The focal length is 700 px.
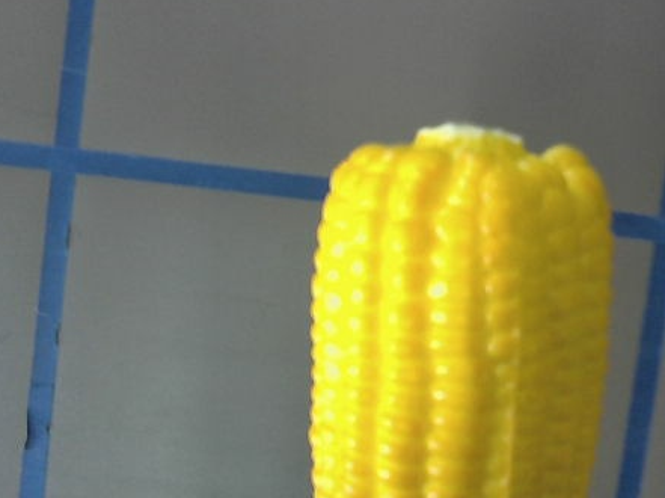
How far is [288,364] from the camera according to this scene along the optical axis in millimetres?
276

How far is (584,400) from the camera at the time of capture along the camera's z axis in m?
0.108

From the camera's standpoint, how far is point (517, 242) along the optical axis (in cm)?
10.0

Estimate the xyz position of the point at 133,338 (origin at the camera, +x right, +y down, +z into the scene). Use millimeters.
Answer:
(-78, 36, 281)

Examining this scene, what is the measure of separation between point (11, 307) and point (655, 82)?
265 mm

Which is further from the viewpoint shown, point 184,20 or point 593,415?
point 184,20

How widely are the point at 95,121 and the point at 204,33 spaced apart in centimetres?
5.4

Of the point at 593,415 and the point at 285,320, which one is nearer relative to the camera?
the point at 593,415

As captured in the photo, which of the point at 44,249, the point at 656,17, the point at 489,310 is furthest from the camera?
the point at 44,249

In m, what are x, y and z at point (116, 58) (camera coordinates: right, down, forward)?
(-0.082, -0.073, 0.279)

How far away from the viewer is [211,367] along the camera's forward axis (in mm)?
278

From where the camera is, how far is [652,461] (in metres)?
0.264

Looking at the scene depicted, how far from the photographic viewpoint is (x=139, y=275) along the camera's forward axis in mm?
280

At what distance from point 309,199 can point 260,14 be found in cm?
7.2

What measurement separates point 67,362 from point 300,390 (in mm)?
93

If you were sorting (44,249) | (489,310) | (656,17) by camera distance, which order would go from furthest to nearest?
(44,249) → (656,17) → (489,310)

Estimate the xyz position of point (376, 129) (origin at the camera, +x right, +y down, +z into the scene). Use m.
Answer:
(0.017, -0.046, 0.271)

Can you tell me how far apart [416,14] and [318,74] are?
4.3 cm

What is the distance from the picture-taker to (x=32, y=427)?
0.285 meters

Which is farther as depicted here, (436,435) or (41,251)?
(41,251)

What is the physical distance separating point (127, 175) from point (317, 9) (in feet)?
0.318

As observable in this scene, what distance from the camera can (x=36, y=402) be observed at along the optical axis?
284mm

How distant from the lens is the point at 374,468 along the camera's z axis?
0.353ft
